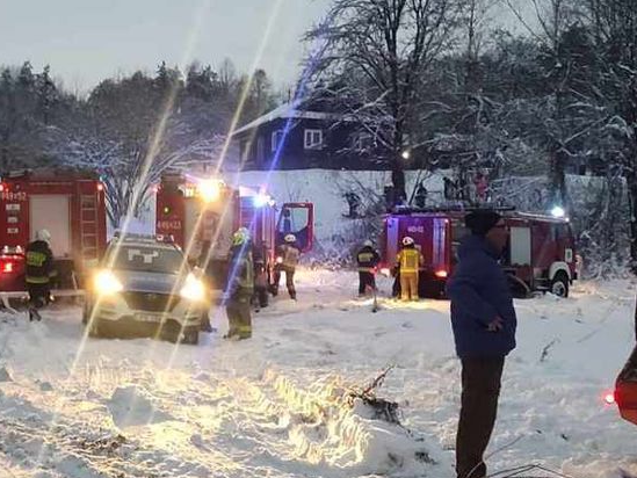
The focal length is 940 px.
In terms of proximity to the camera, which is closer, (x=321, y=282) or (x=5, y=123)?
(x=321, y=282)

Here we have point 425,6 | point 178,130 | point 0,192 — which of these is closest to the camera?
point 0,192

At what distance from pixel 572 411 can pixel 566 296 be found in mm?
18739

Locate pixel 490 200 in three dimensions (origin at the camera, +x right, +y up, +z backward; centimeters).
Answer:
(678, 155, -3725)

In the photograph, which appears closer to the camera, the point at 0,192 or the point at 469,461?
the point at 469,461

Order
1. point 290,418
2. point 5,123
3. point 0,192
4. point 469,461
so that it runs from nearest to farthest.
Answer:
point 469,461 → point 290,418 → point 0,192 → point 5,123

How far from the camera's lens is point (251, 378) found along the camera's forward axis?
37.0ft

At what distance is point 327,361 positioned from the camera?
12731mm

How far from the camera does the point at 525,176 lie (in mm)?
37592

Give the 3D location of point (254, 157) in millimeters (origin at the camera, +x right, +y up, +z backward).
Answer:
(-4306, 5536, -63439)

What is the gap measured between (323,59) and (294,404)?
95.9ft

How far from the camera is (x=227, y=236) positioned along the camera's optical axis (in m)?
23.0

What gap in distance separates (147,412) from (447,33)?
1210 inches

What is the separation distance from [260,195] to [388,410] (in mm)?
16548

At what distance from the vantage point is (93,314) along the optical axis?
14236 millimetres

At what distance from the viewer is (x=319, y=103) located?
43.0 meters

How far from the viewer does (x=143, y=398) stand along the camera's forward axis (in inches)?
371

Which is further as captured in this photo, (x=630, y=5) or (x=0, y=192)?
(x=630, y=5)

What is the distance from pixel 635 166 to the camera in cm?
3291

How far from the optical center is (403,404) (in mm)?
9552

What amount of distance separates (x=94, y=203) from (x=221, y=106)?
53.5 meters

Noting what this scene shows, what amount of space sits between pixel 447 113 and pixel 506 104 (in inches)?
94.8

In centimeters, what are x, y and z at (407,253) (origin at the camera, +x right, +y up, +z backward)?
(214, -34, -2259)
